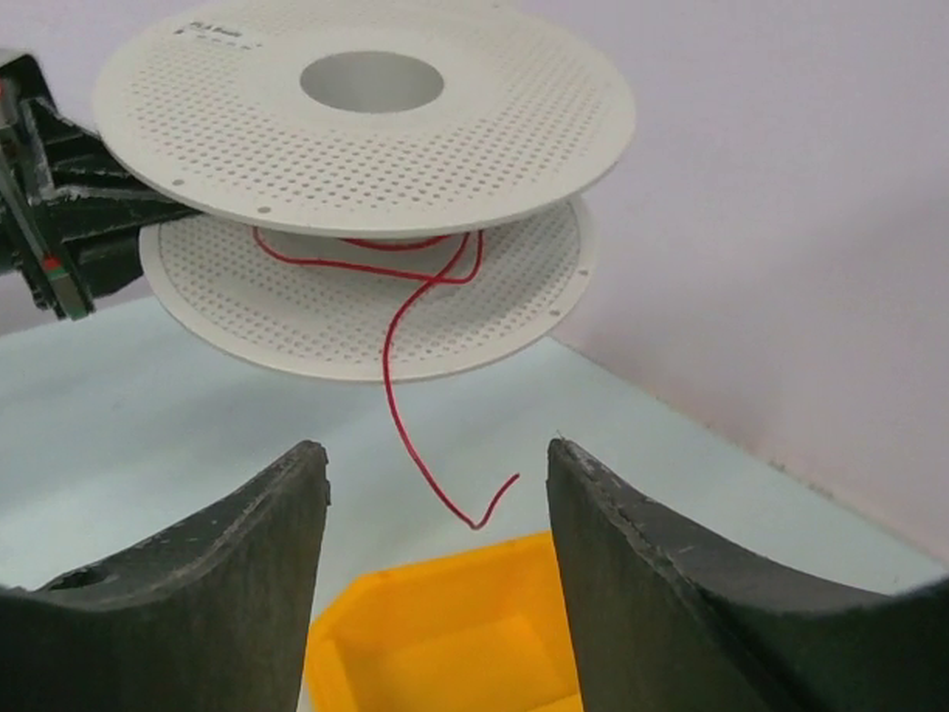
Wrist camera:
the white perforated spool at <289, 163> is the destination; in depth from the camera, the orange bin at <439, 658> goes closer
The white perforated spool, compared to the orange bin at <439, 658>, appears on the left side in the image.
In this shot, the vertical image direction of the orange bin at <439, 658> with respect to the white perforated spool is down.
